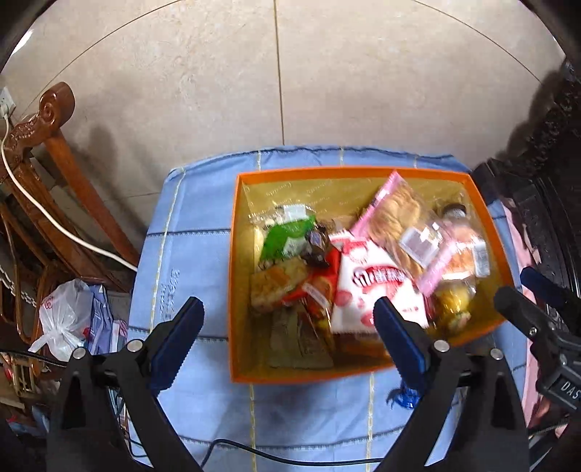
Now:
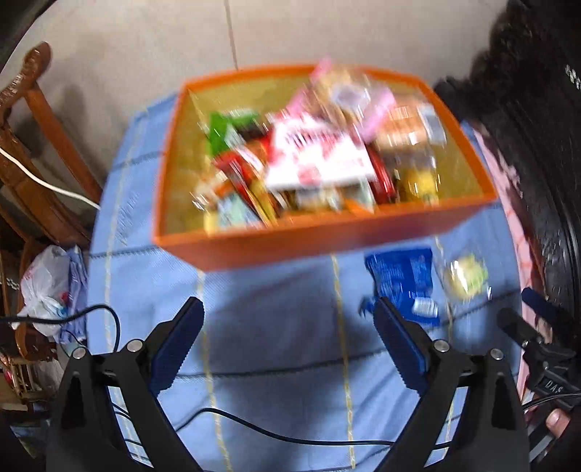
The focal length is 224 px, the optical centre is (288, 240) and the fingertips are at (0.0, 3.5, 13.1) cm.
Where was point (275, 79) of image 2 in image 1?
[332, 179]
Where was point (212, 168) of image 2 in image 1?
[270, 280]
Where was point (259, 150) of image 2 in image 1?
[327, 288]
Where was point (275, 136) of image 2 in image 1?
[343, 274]
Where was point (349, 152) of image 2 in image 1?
[408, 298]
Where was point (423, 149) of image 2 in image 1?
[468, 280]
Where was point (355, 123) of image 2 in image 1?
[419, 273]
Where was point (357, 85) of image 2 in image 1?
[426, 229]
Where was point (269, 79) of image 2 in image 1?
[327, 178]
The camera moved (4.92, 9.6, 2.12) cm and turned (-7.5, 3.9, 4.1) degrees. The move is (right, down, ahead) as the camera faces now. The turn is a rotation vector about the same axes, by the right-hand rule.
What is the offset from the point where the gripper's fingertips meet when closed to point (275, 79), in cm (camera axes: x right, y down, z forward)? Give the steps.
Same point in image 1: (332, 179)
Lens distortion: too large to triangulate
Depth ≈ 23.9 cm
Right of the camera ≈ -1.8 cm
Down from the camera ≈ -21.1 cm
From the fingertips = (right, down, depth) − fingertips = (-1.8, -21.1, 23.9) − (0.0, 3.5, 13.1) = (-1.8, -24.6, 10.8) cm
Is that point where the fingertips would close? no
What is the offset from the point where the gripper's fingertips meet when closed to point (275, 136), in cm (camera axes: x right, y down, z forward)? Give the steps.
Same point in image 1: (343, 274)
Lens distortion: too large to triangulate
Depth ≈ 18.4 cm
Right of the camera ≈ -1.2 cm
Down from the camera ≈ -9.2 cm
From the fingertips = (right, down, depth) − fingertips = (-1.2, -9.2, 18.4) − (0.0, 3.5, 13.1) = (-1.2, -12.7, 5.3) cm
Is that point where the fingertips would close? no
